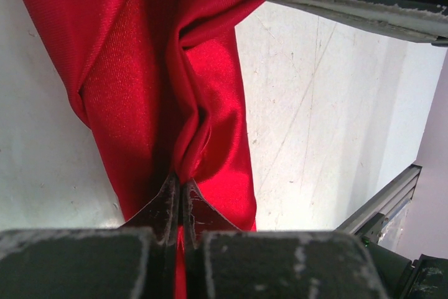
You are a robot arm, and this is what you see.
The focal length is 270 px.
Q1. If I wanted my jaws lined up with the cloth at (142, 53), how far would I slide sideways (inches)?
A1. left by 0.7

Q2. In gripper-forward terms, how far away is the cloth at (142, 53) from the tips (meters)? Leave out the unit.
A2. 0.028

